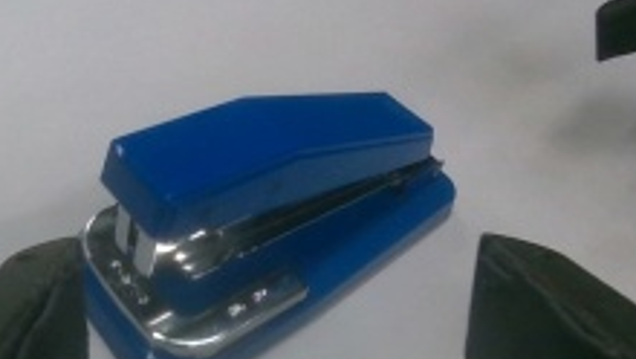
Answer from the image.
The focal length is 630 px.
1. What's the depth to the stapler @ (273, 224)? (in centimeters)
17.4
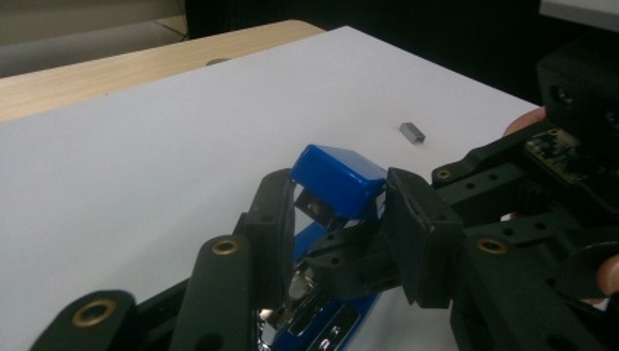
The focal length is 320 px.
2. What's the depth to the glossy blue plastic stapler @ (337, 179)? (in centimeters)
9.6
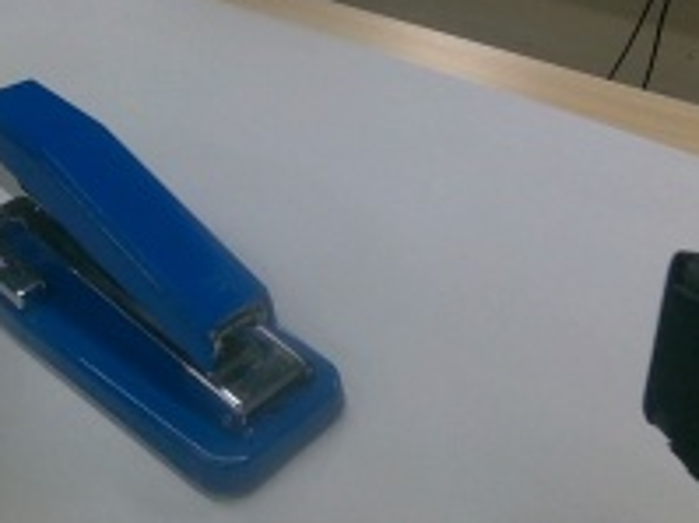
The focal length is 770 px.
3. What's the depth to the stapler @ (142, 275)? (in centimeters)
18.7
